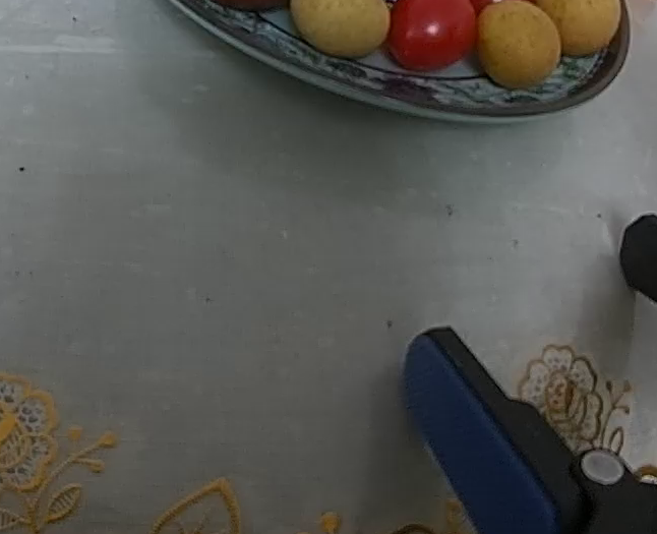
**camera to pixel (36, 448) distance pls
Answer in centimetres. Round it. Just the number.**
10

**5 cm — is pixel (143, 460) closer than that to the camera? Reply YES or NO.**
NO

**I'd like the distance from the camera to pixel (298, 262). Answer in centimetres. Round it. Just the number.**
13

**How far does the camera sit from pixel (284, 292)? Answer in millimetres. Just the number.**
129

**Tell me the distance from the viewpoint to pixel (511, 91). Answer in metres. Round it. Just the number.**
0.16

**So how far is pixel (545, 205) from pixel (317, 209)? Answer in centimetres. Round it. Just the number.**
6

